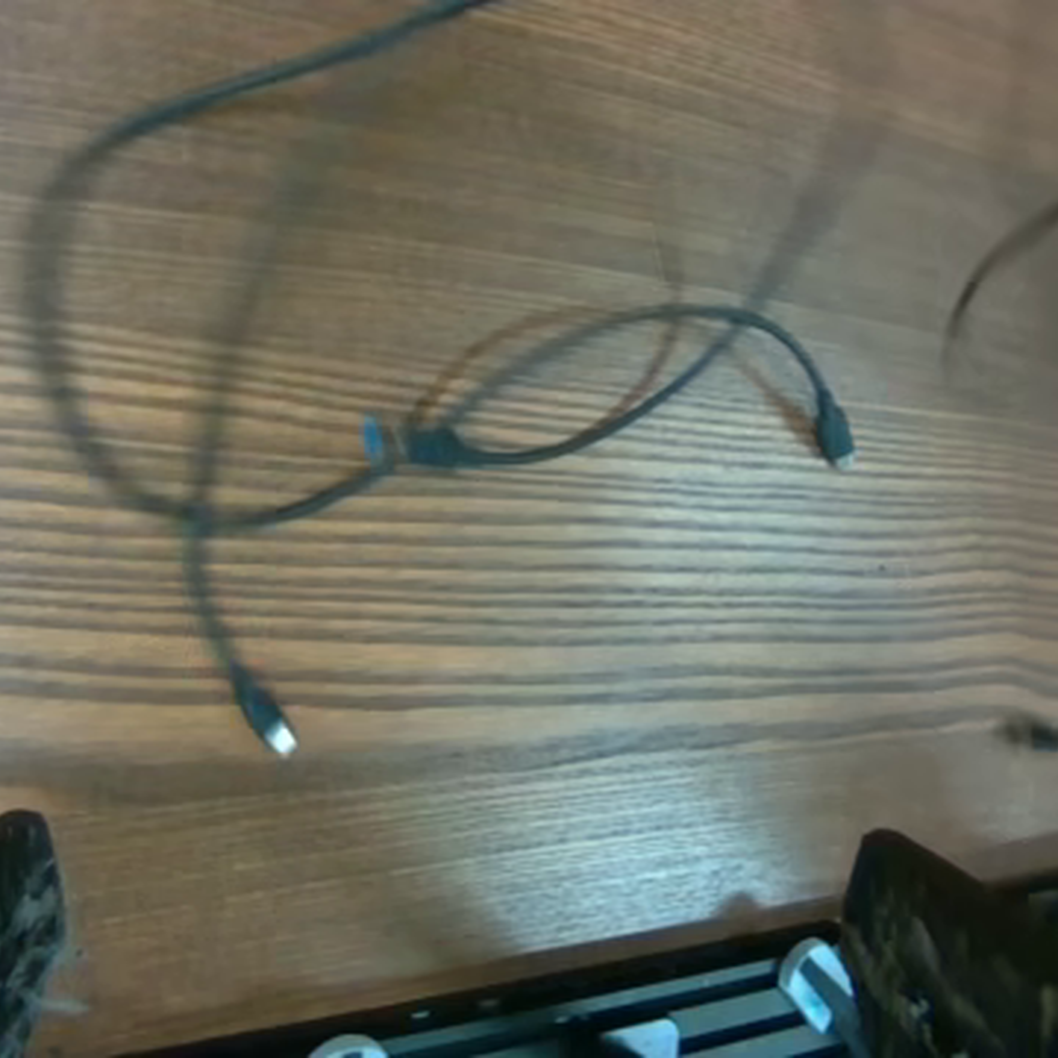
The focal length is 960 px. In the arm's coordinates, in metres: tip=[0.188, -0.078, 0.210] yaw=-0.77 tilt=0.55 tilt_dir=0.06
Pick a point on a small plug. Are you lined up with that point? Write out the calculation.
Small plug: pixel (833, 424)
Where the gripper would land: (187, 597)
Error right in the picture ≈ 0.264 m
Error up in the picture ≈ 0.062 m
Picture right, in the arm's axes = (cos(yaw), sin(yaw)) = (cos(-0.77), sin(-0.77)) = (0.718, -0.696)
Picture up, in the arm's axes = (-sin(yaw), cos(yaw)) = (0.696, 0.718)
Move = error right * picture right + error up * picture up = 0.264 * (0.718, -0.696) + 0.062 * (0.696, 0.718) = (0.233, -0.139) m
New position = tip + move = (0.188, -0.078) + (0.233, -0.139) = (0.421, -0.217) m
Distance to move = sqrt(0.233^2 + (-0.139)^2) = 0.271 m
Lined up (within 0.02 m)? 0.271 >= 0.02, so no
